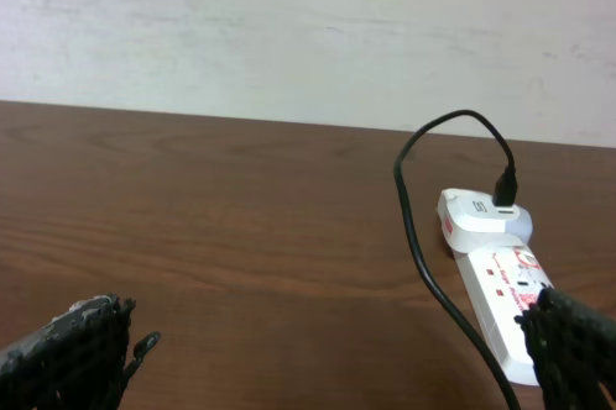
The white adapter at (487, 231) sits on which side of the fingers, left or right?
right
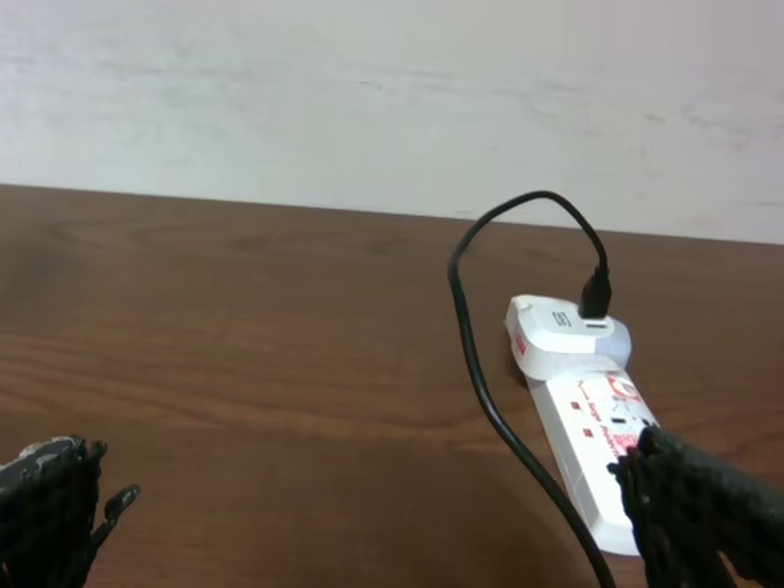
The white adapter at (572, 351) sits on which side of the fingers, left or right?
right
